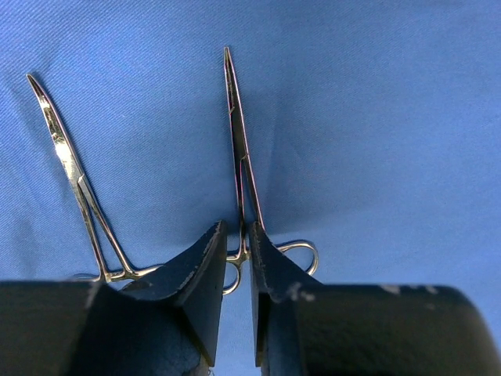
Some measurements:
**Along the tool's pointing axis, how far past the tip is the blue cloth located at <375, 117> (inches)?**
1.0 inches

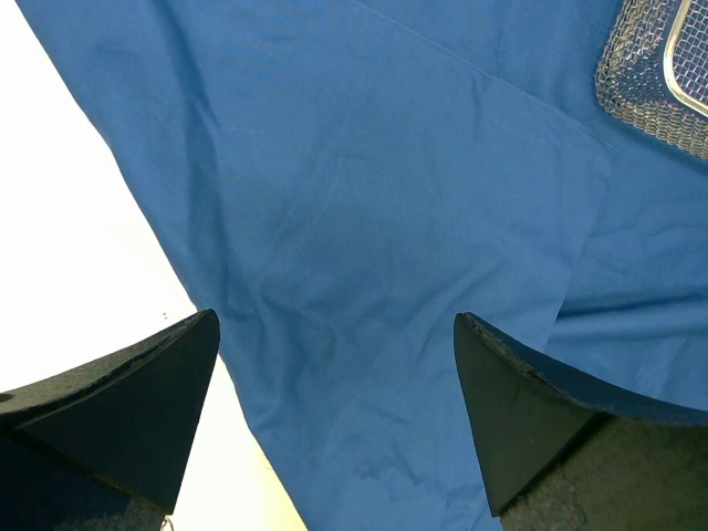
**Along the tool's pointing axis, how far past the tip is the cloth located at <365, 188> (inches)?**
5.6 inches

